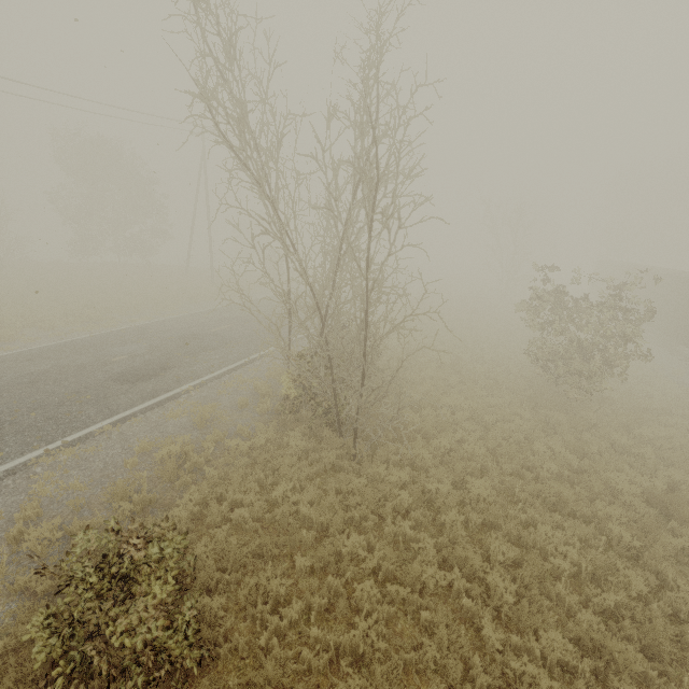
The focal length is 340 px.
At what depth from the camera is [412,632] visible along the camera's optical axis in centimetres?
585

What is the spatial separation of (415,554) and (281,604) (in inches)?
113

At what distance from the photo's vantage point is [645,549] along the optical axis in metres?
7.70

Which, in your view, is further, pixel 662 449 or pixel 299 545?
pixel 662 449

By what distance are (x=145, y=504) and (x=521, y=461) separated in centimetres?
993

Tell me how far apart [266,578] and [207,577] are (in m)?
1.07

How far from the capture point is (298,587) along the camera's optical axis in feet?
20.9

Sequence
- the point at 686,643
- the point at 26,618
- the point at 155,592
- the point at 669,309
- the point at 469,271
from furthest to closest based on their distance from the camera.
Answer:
the point at 469,271
the point at 669,309
the point at 686,643
the point at 26,618
the point at 155,592

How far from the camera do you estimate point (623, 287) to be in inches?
522

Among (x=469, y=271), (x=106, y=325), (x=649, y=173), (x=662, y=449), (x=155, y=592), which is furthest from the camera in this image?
(x=469, y=271)

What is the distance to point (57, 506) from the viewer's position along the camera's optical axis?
7.23m

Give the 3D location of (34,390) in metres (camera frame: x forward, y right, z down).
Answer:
(10.80, -9.71, 1.43)

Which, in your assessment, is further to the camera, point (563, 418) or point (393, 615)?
point (563, 418)

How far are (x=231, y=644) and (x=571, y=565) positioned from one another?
6.57 m

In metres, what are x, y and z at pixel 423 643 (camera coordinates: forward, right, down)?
(5.71, 1.31, 4.96)

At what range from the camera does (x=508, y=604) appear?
243 inches

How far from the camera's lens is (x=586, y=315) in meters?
12.9

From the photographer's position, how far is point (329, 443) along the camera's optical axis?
978 centimetres

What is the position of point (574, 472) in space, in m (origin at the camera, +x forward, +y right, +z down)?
(10.50, 7.01, 3.89)

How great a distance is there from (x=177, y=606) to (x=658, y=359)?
1087 inches

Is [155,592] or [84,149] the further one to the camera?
[84,149]

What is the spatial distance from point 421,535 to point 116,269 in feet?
112

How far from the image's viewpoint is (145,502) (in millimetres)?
7488
